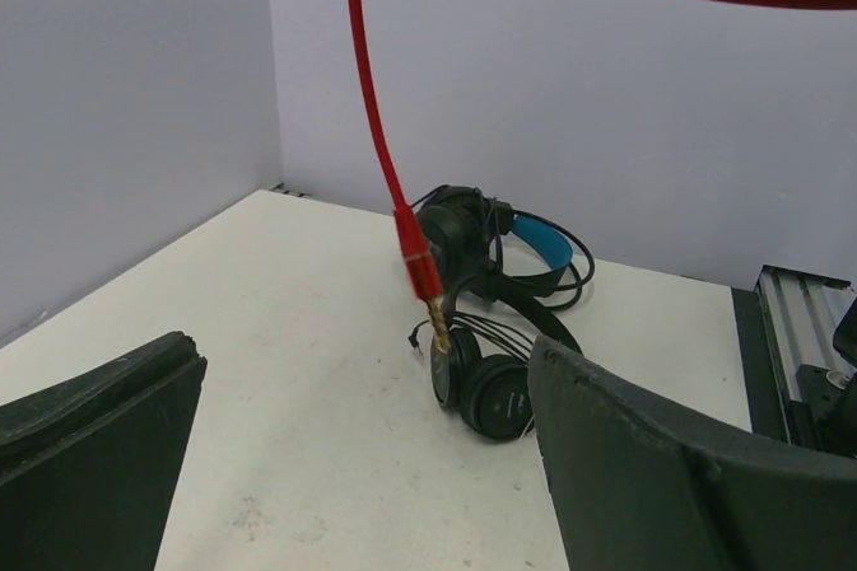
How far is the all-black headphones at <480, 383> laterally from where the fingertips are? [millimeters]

87 mm to the right

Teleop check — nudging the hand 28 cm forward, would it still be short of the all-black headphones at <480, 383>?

No

